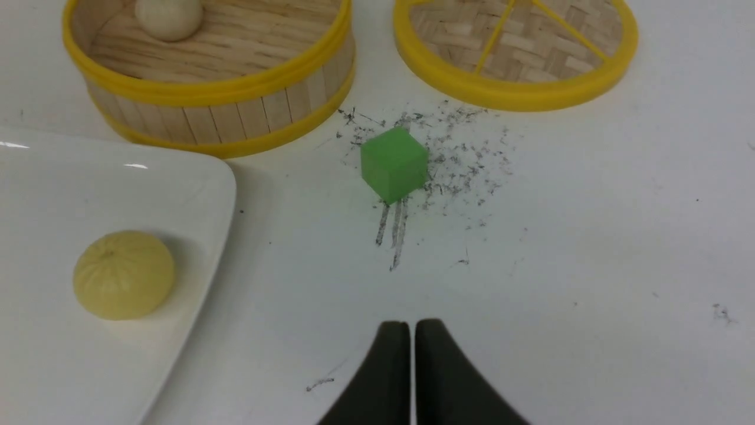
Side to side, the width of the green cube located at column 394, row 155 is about 5.0cm.
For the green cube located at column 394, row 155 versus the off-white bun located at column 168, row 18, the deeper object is the off-white bun.
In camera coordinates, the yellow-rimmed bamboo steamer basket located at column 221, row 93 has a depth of 36.0cm.
